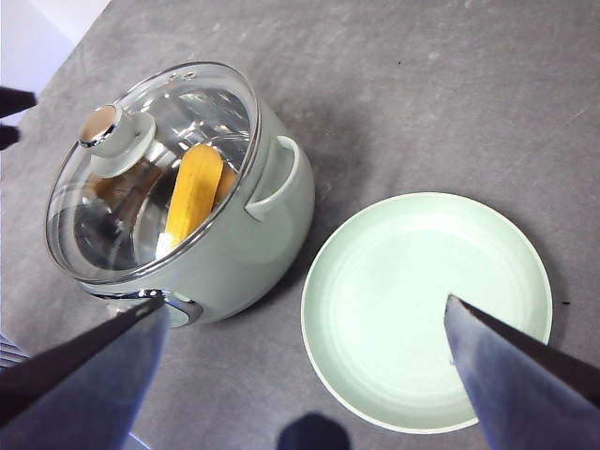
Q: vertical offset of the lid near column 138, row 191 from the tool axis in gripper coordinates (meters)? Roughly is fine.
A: down 0.06 m
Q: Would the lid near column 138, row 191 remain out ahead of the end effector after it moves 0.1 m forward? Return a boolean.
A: true
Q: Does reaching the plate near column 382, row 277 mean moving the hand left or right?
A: right
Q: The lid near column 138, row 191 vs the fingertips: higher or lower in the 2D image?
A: higher
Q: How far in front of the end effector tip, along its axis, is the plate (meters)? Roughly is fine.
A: 0.23 m
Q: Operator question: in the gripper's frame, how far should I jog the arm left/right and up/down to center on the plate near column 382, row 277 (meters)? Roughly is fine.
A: right 0.07 m; down 0.11 m
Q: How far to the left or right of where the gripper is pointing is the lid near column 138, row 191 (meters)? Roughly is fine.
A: left 0.19 m
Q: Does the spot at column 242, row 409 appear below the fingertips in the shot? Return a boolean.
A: true
